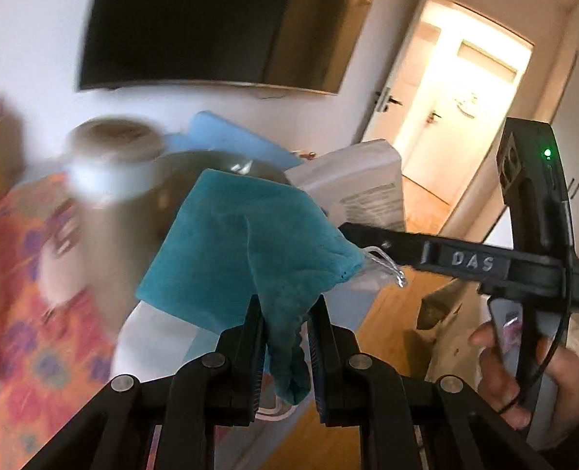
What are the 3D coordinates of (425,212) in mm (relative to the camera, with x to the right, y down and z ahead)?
(1504, -244, 3047)

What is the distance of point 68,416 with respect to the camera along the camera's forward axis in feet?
0.55

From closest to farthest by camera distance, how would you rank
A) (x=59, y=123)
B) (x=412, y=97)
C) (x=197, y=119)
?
(x=59, y=123)
(x=197, y=119)
(x=412, y=97)

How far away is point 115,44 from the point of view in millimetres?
319

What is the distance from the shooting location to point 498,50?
2.41 metres

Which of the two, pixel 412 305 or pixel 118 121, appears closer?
pixel 118 121

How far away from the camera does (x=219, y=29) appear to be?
456 mm

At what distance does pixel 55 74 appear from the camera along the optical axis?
0.33m

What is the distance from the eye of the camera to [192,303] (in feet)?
0.43

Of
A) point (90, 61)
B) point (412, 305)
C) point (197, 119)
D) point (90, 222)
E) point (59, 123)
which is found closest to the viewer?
point (90, 222)

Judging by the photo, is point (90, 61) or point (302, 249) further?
point (90, 61)

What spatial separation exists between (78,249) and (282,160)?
42.2 cm

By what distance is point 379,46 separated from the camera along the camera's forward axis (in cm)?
131.5

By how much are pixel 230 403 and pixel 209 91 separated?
747mm

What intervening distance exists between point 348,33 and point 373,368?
3.447 feet

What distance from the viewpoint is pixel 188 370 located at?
0.07m

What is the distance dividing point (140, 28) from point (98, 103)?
184 millimetres

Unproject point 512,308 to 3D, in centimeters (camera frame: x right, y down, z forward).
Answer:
(10.5, 3.6, 10.9)

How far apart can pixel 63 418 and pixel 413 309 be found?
1808 mm

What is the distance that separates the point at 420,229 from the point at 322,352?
2.86 m

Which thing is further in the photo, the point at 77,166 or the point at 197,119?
the point at 197,119

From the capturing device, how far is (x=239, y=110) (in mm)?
813

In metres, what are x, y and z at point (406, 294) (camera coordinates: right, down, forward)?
(0.746, 0.379, 1.771)
